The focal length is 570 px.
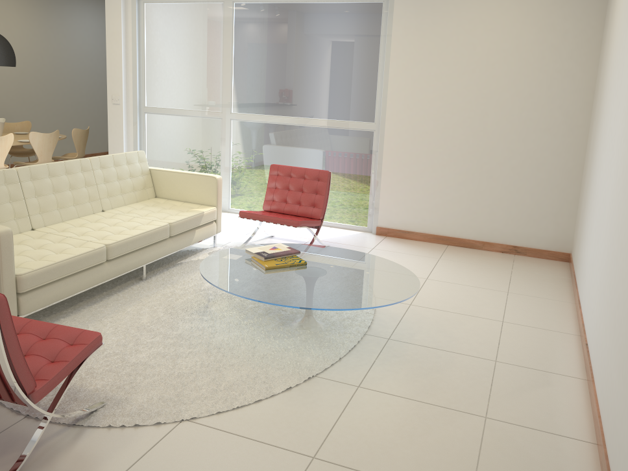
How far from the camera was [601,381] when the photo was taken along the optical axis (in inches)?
121

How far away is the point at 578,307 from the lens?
453 centimetres

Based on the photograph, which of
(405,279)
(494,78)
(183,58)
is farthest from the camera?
(183,58)

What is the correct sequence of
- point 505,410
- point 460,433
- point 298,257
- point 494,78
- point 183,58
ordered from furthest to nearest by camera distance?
point 183,58 > point 494,78 > point 298,257 > point 505,410 > point 460,433

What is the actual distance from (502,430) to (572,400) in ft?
1.95

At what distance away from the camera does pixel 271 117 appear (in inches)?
270

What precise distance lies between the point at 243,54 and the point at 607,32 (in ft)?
12.9

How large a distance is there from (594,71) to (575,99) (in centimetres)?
31

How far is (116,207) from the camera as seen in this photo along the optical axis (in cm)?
535

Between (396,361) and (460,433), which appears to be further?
(396,361)

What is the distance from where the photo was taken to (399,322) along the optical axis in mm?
4255

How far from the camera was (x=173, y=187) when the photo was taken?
5792 millimetres

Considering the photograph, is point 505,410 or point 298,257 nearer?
point 505,410

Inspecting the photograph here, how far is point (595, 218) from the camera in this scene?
13.9ft

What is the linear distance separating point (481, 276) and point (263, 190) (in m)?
2.96

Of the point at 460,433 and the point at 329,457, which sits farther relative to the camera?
the point at 460,433

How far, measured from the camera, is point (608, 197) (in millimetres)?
3632

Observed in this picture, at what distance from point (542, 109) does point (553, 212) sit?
1.05 metres

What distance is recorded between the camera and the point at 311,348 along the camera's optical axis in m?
3.74

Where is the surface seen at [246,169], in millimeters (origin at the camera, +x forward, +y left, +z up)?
(7168, 851, 827)

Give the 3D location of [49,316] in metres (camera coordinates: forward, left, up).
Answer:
(4.00, 1.82, -0.56)

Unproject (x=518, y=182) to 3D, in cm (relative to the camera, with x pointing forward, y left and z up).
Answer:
(596, -213, 55)

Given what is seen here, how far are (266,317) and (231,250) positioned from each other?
0.59 meters
